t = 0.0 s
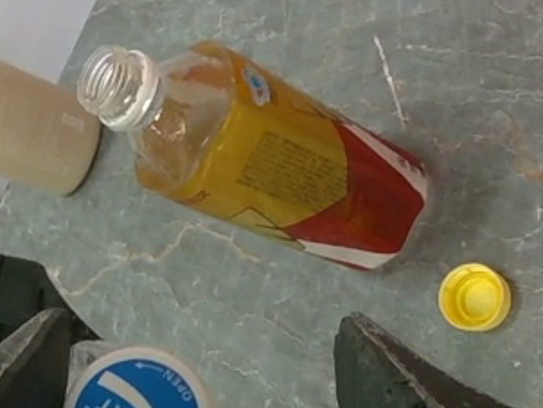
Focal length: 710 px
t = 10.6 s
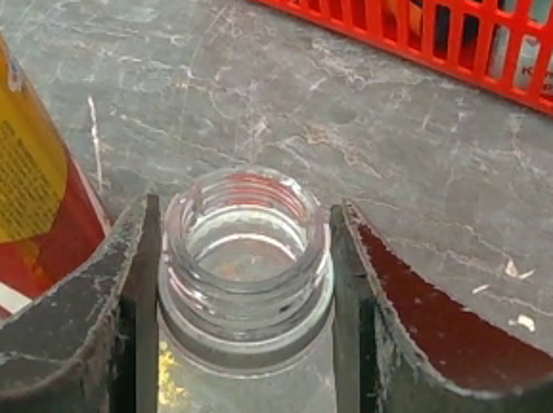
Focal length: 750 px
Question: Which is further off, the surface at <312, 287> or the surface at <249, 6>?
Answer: The surface at <249, 6>.

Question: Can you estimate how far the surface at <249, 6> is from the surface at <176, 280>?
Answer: 339 mm.

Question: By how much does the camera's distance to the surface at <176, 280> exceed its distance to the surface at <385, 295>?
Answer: 34 mm.

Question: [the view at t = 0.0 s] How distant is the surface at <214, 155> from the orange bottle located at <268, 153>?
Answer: 25 mm.

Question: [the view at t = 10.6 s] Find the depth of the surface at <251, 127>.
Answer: 396 mm.

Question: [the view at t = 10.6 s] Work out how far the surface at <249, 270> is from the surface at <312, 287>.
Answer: 12 mm.

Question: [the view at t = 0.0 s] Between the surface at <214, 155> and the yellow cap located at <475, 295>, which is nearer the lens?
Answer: The surface at <214, 155>.

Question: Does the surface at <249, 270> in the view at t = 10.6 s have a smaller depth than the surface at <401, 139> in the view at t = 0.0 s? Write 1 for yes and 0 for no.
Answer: 1

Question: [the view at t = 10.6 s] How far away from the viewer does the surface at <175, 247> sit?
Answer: 134 mm.

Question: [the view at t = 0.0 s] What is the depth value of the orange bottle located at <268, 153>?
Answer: 290 mm.

